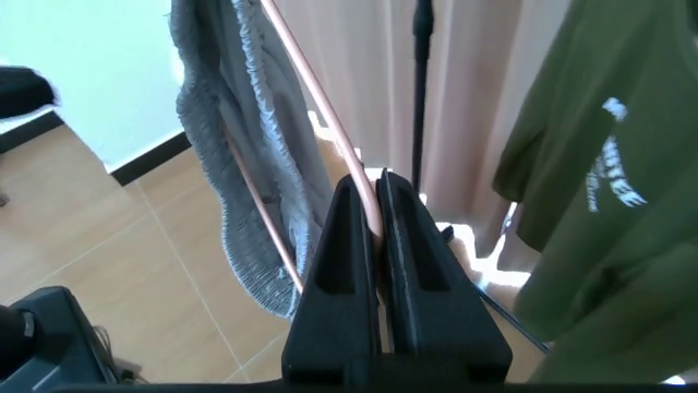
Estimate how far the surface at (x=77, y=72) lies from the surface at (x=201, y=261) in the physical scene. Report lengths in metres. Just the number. 0.87
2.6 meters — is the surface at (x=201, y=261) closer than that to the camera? Yes
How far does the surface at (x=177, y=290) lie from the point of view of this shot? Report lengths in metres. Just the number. 1.23
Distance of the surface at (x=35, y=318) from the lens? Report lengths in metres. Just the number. 0.43
